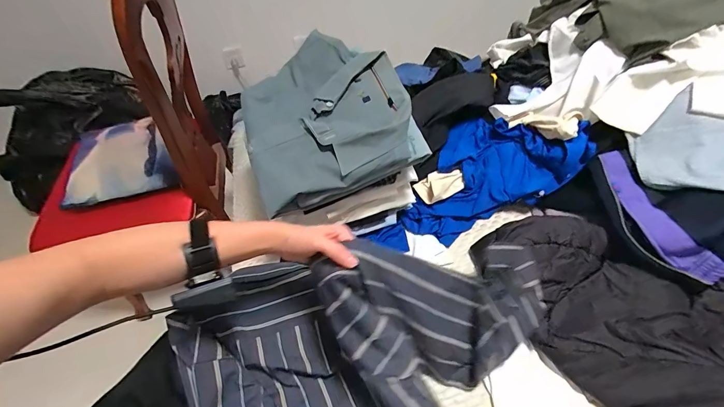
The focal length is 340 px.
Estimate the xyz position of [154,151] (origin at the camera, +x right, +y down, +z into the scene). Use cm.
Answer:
(-54.0, -13.6, 88.5)

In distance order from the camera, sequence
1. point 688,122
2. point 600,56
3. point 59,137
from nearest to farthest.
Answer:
point 688,122
point 600,56
point 59,137

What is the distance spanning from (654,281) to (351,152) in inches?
20.25

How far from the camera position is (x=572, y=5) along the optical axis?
2.520 ft

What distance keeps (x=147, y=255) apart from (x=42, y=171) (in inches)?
53.41

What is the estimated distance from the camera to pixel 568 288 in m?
0.540

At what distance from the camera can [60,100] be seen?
1.168 m

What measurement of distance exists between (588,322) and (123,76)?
5.413 ft

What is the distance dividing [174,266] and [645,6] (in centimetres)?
86.7

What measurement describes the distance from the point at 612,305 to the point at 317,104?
1.867 ft

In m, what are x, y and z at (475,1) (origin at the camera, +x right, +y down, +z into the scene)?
(0.372, -0.665, 1.117)

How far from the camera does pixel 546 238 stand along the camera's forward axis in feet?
1.814

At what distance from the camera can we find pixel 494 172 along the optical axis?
692 mm

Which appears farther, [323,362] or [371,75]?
[371,75]

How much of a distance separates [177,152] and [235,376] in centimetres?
61.6

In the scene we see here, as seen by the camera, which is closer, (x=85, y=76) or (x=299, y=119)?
(x=299, y=119)

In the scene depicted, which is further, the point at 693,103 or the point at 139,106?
the point at 139,106

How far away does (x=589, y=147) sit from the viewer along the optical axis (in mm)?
649

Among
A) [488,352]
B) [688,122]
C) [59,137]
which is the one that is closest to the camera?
[488,352]

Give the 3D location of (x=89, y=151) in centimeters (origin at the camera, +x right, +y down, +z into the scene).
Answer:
(-67.5, -12.8, 84.1)

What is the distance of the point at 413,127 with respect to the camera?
1.772ft

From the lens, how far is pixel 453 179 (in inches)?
26.67

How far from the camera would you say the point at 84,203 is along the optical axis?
85.3cm
